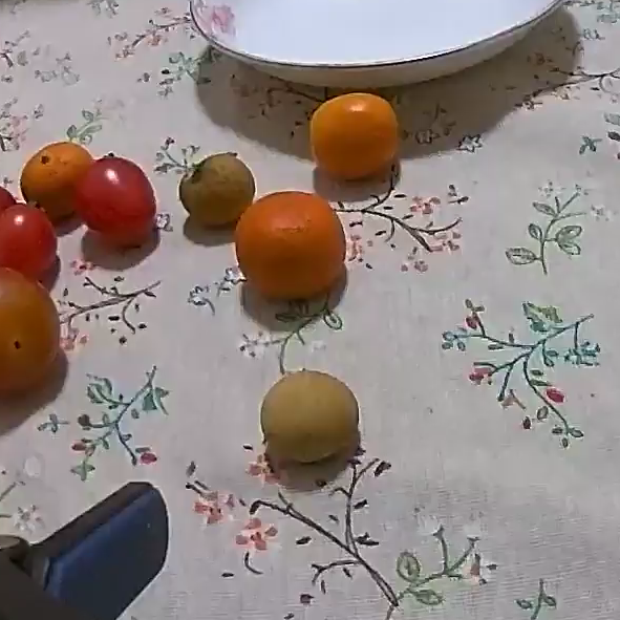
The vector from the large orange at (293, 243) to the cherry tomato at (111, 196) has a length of 3.1 inches.
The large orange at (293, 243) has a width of 1.4 inches.
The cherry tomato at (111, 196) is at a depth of 10.3 inches.
